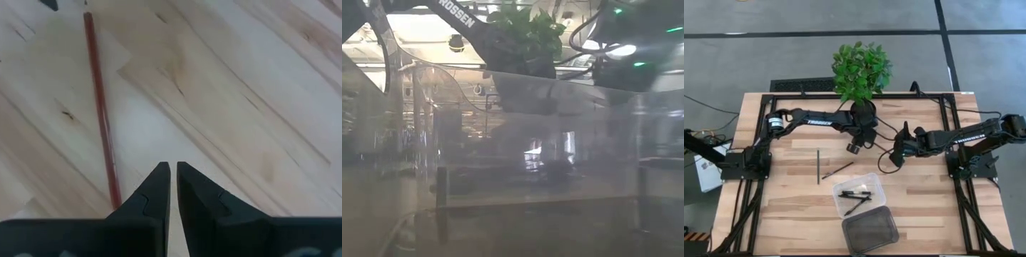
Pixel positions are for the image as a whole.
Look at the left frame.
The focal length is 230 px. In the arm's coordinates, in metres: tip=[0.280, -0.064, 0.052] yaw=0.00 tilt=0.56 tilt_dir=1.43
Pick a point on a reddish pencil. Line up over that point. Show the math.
Reddish pencil: at (100, 107)
Where the gripper would land: (155, 171)
Gap right in the picture ≈ -0.044 m
Gap up in the picture ≈ 0.049 m
Picture right, in the arm's axes = (cos(yaw), sin(yaw)) = (cos(0.00), sin(0.00)) = (1.000, 0.000)
Picture up, in the arm's axes = (-sin(yaw), cos(yaw)) = (0.000, 1.000)
Move = gap right * picture right + gap up * picture up = -0.044 * (1.000, 0.000) + 0.049 * (0.000, 1.000) = (-0.044, 0.049) m
New position = tip + move = (0.280, -0.064) + (-0.044, 0.049) = (0.236, -0.015) m
Distance to move = sqrt((-0.044)^2 + 0.049^2) = 0.066 m
Already lined up (within 0.02 m)? 0.066 >= 0.02, so no
